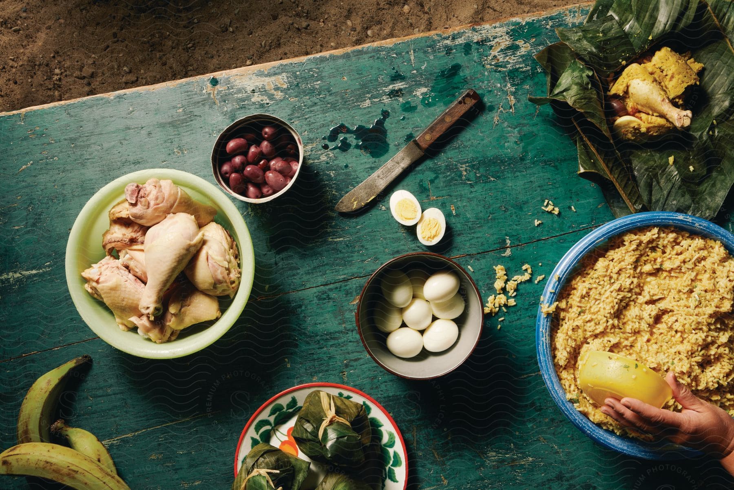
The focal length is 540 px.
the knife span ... 27.4 cm
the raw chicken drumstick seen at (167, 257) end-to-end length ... 13.8 cm
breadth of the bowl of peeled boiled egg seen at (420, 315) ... 18.0 cm
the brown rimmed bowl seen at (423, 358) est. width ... 17.9 cm
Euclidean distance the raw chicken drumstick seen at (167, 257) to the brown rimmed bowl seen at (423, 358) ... 37.8 cm
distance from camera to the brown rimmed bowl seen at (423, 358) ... 77.6 cm
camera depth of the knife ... 81.3 cm
